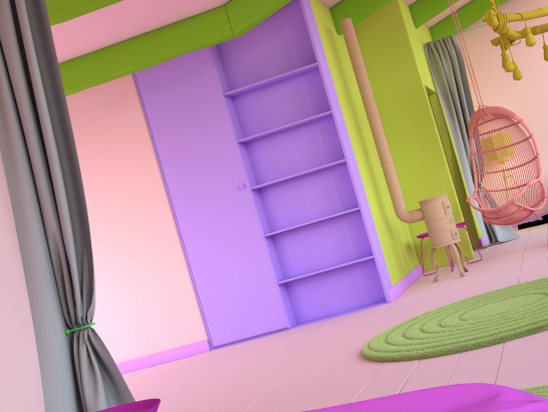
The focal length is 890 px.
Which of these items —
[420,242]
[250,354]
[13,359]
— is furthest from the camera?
[420,242]

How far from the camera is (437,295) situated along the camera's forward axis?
7.72 m

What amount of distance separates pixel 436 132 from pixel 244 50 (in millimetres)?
2674

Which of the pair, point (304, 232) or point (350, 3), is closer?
point (304, 232)

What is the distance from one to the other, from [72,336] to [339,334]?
11.1 feet

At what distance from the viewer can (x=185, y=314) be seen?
885 centimetres

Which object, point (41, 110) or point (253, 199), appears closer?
point (41, 110)

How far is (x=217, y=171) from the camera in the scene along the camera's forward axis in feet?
28.3

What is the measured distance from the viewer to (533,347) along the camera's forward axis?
441 cm

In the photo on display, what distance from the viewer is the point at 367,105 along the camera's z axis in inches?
352

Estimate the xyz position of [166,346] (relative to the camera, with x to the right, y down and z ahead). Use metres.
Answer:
(-1.05, 1.38, 8.93)

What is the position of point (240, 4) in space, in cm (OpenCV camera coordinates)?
(-29, -173, 767)

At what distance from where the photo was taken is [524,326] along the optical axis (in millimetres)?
4792

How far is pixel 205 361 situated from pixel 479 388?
6.10 metres

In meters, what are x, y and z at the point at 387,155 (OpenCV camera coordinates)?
(1.15, -0.51, 8.93)

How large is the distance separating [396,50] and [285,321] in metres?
3.63

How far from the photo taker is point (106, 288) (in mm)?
9079

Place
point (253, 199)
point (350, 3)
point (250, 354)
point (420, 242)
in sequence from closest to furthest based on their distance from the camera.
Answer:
point (250, 354) < point (253, 199) < point (350, 3) < point (420, 242)

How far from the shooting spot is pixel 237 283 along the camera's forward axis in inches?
341

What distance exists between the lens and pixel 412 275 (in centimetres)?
957

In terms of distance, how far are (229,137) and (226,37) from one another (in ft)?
3.80

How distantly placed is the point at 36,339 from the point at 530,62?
10.6 meters

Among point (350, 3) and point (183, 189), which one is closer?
point (183, 189)
